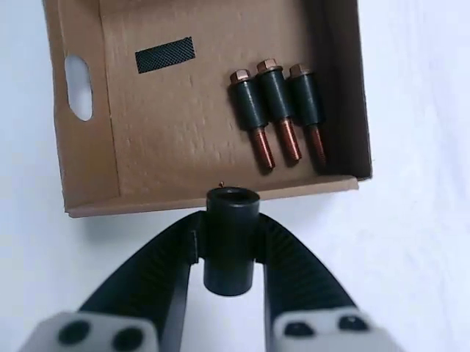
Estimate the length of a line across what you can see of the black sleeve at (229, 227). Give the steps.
Physical span ≈ 4.4 cm
Opposite edges: (224, 295), (233, 187)
Span in pixels = sqrt((233 - 224)^2 + (295 - 187)^2) = 108 px
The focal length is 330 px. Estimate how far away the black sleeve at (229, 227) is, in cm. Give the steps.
Distance = focal length * physical span / span in pixels = 330 * 4.4 / 108 = 13.4 cm
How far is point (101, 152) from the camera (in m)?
0.26
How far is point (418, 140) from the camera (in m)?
0.23
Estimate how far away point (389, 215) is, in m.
0.23
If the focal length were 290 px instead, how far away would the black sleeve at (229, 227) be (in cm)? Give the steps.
Distance = focal length * physical span / span in pixels = 290 * 4.4 / 108 = 11.8 cm
